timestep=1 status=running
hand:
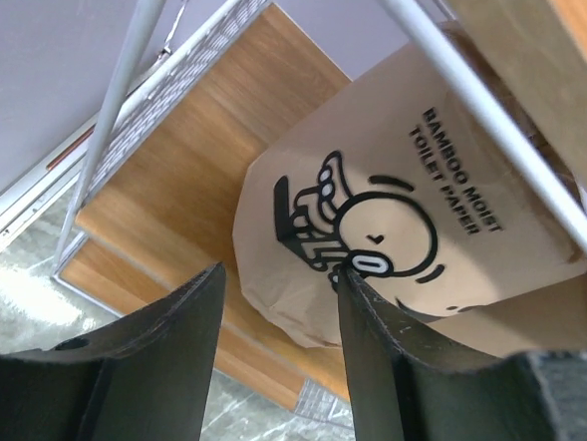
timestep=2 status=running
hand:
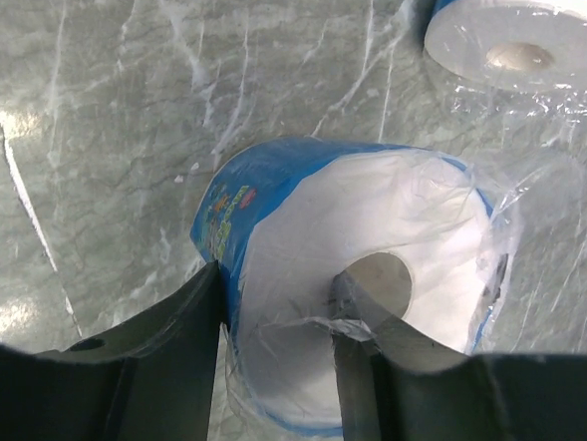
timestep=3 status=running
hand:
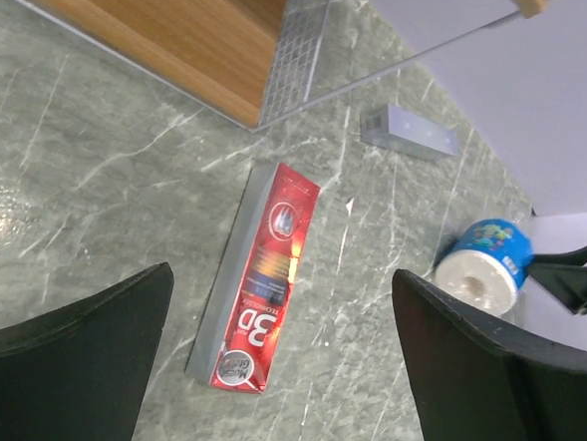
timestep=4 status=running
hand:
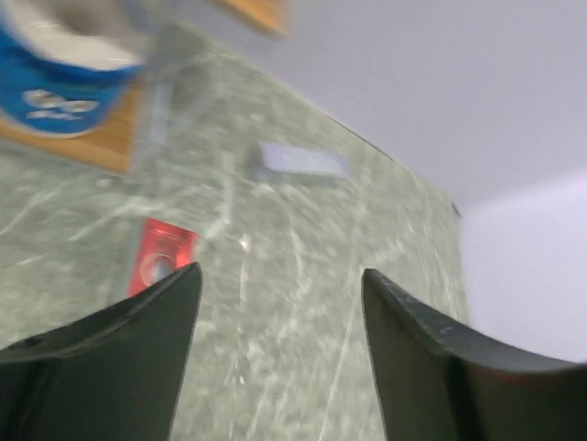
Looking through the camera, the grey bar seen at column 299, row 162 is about 0.544m away.
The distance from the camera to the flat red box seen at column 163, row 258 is 0.371m.
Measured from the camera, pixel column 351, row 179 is 0.698m away.
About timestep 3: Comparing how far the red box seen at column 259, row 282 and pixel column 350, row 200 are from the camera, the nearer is the red box seen at column 259, row 282.
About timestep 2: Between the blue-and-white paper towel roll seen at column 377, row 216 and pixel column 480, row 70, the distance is 0.181m.
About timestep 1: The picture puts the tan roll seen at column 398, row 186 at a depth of 0.119m.
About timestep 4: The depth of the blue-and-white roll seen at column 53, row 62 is 0.279m.
